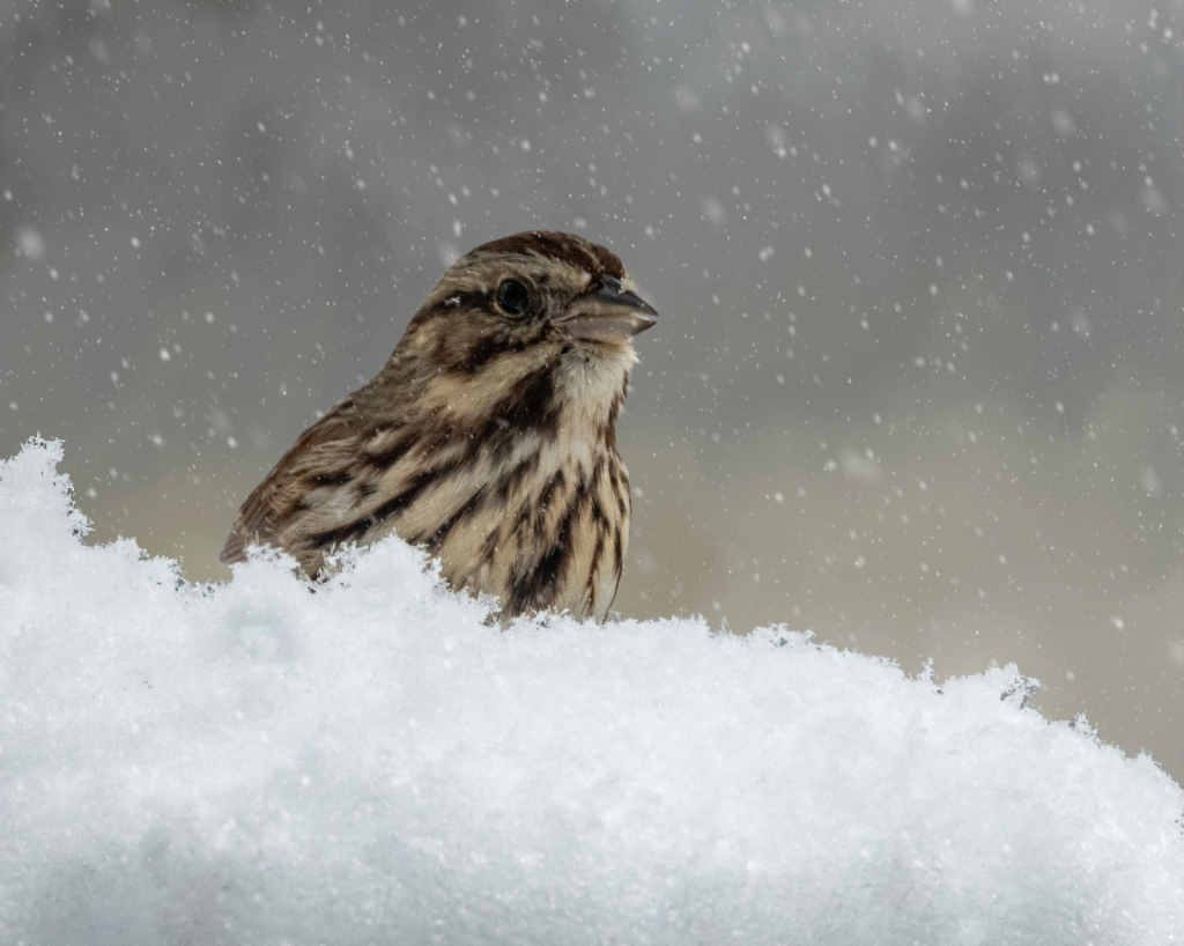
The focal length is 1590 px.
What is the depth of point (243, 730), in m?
0.13
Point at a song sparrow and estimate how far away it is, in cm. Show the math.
Position in the image: (481, 434)
Edge pixels: (310, 576), (634, 295)
Span in pixels = sqrt((634 - 310)**2 + (576 - 295)**2) = 429 px
True span ~ 5.8 cm
Depth = focal length * true span / span in pixels = 1590 * 5.8 / 429 = 21.5 cm
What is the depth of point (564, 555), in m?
0.21
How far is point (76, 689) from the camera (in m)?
0.13
